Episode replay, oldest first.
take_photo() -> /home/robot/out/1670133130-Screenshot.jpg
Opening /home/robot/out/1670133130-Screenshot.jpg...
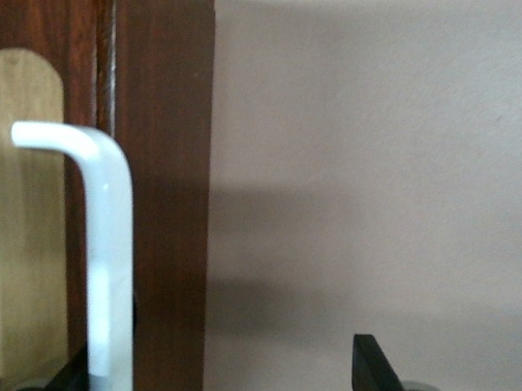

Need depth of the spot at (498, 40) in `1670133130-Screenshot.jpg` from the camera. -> Estimated at 21.6 cm.
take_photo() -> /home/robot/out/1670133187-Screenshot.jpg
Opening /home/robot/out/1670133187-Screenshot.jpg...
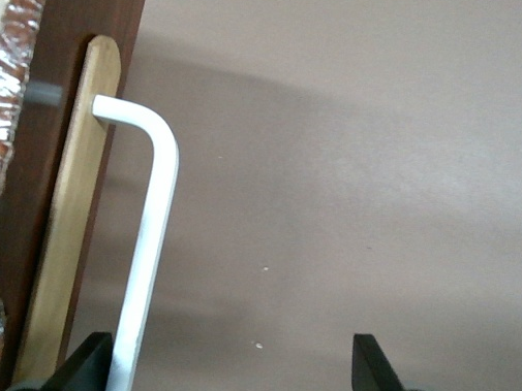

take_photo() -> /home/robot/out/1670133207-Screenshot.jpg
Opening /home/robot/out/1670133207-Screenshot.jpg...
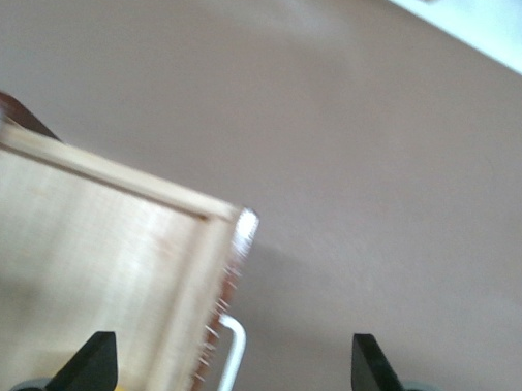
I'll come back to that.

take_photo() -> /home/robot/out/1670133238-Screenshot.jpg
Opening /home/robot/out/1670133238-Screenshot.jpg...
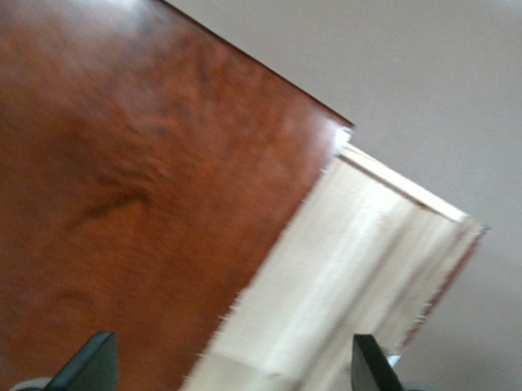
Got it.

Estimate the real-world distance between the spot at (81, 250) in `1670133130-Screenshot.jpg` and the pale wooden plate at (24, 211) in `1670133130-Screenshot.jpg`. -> That's roughly 2.7 cm.
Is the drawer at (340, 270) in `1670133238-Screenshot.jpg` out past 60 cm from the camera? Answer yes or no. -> no
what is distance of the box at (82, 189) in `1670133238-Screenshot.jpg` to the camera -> It's about 26.9 cm away.
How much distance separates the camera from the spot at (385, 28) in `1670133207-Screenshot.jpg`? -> Maybe 53.2 cm.
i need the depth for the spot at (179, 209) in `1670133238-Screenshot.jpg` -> 27.8 cm.
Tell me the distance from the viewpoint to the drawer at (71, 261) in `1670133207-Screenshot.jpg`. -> Close to 29.6 cm.
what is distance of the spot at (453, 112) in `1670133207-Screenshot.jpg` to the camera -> The spot at (453, 112) in `1670133207-Screenshot.jpg` sits about 54.9 cm away.
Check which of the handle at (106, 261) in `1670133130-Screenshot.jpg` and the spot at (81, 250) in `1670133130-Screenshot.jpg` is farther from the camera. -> The spot at (81, 250) in `1670133130-Screenshot.jpg`.
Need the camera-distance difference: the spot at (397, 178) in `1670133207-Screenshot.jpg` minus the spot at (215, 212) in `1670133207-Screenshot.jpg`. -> 23.1 cm, approximately.
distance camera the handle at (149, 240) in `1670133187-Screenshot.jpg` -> About 13.0 cm.
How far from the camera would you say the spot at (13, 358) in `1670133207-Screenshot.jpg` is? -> 27.6 cm or so.
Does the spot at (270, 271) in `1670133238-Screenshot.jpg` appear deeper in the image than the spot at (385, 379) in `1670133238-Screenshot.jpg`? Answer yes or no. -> yes
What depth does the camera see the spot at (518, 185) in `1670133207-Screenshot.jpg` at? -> About 56.6 cm from the camera.
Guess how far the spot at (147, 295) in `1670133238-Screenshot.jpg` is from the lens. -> It's roughly 29.1 cm from the lens.
